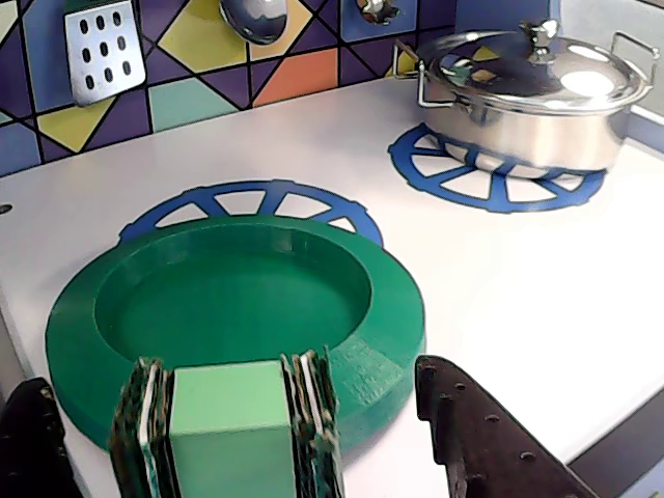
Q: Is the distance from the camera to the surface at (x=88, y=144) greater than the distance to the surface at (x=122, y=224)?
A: Yes.
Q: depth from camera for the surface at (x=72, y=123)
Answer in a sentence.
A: The estimated depth of the surface at (x=72, y=123) from the camera is 0.36 metres.
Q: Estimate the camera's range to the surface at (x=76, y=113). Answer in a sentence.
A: The camera sees the surface at (x=76, y=113) at a depth of 0.36 metres.
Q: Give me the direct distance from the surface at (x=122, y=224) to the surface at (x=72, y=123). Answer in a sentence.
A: The actual distance between the surface at (x=122, y=224) and the surface at (x=72, y=123) is close to 0.09 metres.
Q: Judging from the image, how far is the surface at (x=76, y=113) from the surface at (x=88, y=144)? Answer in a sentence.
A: The vector from the surface at (x=76, y=113) to the surface at (x=88, y=144) has a length of 0.02 metres.
